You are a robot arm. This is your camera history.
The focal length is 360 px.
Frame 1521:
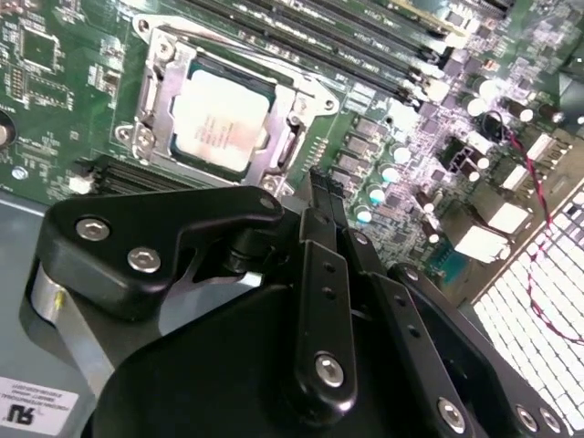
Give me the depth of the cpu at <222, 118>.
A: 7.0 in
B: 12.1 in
A
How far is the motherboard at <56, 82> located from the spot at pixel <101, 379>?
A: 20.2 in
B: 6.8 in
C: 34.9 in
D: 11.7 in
B
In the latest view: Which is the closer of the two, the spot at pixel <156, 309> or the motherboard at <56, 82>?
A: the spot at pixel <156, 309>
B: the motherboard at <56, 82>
A
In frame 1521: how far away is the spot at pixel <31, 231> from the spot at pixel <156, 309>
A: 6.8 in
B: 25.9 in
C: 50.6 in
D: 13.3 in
A
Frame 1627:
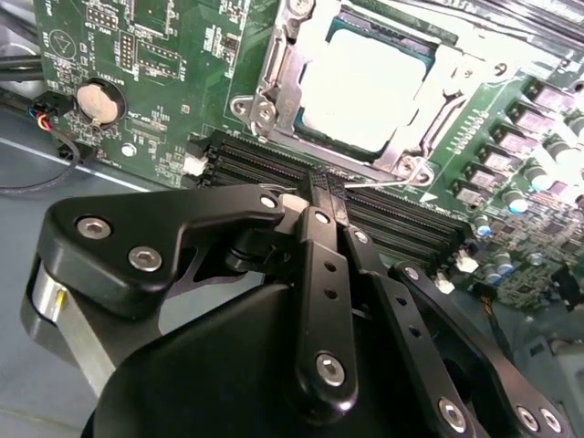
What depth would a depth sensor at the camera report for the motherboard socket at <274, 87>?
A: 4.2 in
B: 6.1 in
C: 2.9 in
B
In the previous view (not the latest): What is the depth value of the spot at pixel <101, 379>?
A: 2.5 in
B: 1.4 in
A
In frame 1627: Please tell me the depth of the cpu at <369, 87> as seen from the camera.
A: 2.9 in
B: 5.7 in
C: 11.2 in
B
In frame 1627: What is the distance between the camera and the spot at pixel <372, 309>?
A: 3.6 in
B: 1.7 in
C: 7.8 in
A
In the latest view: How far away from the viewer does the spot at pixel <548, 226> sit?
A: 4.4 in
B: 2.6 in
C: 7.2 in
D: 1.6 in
C
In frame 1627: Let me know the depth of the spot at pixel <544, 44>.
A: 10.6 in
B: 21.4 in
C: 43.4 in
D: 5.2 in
D
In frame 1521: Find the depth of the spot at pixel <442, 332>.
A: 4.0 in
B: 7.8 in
A
